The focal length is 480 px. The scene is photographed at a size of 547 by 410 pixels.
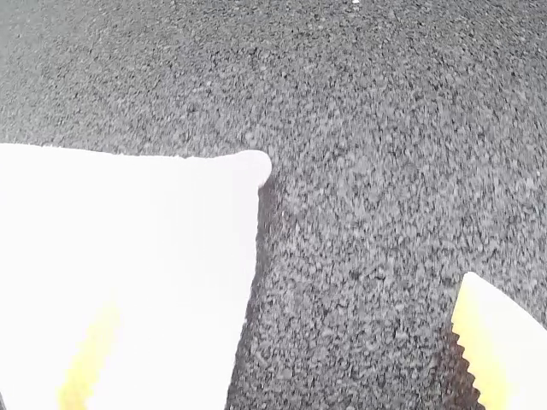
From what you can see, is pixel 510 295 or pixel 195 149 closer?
pixel 510 295

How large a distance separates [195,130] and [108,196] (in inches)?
1.49

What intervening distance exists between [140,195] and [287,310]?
6.4 centimetres

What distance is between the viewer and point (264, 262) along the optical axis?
134 millimetres

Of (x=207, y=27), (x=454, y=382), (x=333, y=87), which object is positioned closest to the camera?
(x=454, y=382)

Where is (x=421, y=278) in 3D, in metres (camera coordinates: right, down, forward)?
(0.038, 0.017, 0.122)

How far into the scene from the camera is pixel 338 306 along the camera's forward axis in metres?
0.124

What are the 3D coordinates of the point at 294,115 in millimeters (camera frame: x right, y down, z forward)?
(5, -32, 152)

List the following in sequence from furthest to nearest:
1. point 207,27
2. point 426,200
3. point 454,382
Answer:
point 207,27 → point 426,200 → point 454,382

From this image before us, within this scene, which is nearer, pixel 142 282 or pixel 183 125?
pixel 142 282

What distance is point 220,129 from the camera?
15.6 centimetres

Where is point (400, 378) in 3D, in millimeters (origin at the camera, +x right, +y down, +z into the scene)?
(31, 43, 112)

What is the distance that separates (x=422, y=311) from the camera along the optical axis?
118mm

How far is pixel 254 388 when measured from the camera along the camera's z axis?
0.120 metres

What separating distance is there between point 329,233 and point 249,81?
0.065 metres

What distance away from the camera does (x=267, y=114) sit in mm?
154

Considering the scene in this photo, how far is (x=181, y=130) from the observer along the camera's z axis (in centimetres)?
16.0

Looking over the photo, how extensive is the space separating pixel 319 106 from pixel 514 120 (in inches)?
2.61

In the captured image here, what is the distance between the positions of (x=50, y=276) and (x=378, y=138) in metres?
0.121

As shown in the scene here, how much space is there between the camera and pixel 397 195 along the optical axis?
133 millimetres

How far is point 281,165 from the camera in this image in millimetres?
145

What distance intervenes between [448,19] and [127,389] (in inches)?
6.71
